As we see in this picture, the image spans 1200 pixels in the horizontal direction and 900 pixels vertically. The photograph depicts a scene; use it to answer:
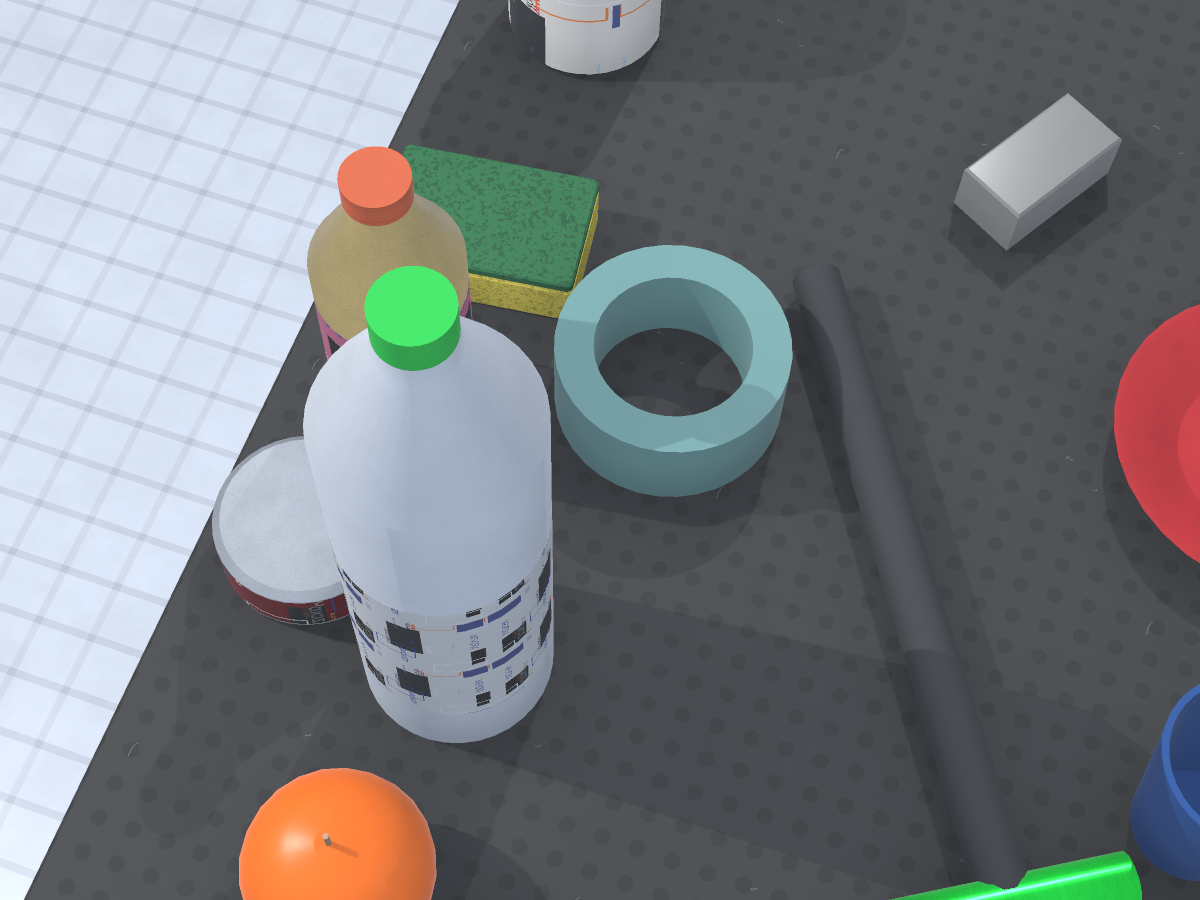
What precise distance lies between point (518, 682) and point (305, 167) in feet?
3.78

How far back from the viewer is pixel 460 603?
722 millimetres

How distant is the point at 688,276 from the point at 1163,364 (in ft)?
0.79

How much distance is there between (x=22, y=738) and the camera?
161.9 cm

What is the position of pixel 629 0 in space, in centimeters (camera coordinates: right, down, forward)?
(1.5, -23.2, 98.8)

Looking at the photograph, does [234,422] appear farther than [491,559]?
Yes

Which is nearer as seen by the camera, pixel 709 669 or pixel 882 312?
pixel 709 669

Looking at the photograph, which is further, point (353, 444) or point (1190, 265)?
point (1190, 265)

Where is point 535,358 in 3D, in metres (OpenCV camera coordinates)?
(-0.032, -0.046, 0.960)

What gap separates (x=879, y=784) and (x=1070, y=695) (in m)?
0.10

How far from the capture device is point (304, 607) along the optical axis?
34.25 inches

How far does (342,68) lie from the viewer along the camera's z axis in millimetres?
1941

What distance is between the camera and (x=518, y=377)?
667mm

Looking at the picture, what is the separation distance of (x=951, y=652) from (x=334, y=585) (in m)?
0.28

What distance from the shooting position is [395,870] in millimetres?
775

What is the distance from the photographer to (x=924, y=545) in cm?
89.5

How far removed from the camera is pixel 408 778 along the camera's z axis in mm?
861
